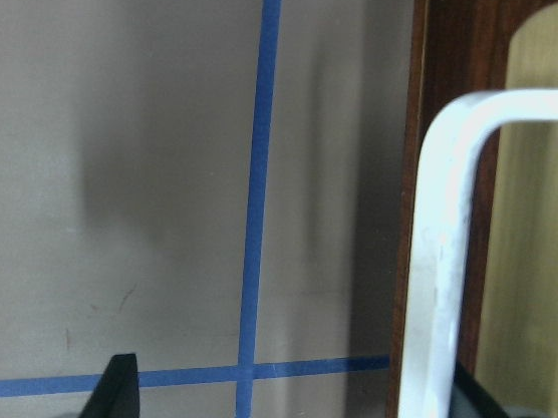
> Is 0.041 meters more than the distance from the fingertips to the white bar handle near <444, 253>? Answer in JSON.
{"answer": false}
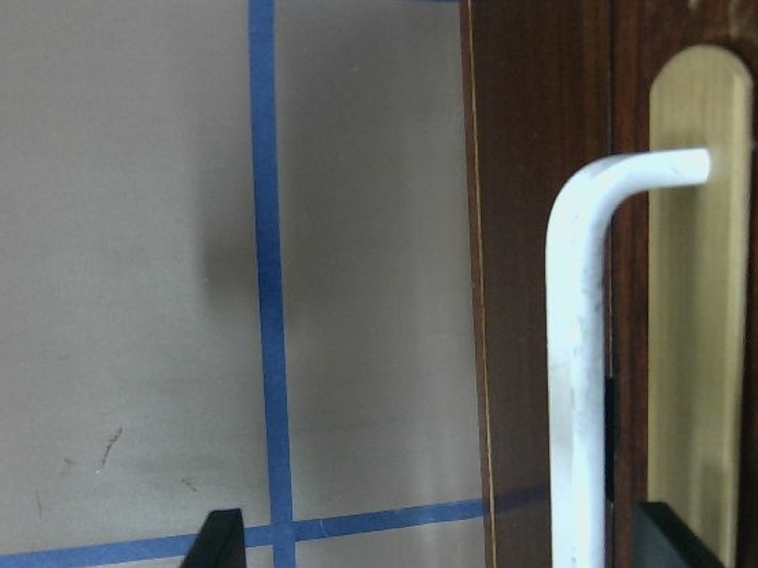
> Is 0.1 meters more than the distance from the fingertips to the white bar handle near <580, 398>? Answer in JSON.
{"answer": true}
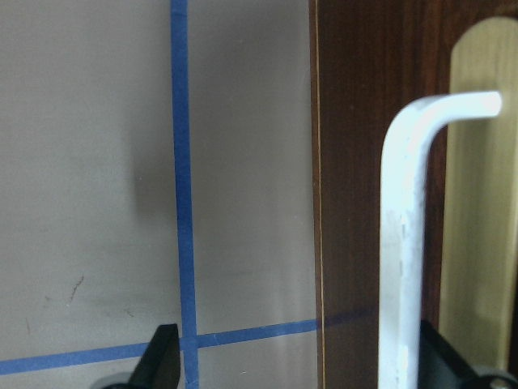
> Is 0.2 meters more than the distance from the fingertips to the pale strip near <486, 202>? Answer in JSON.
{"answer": true}
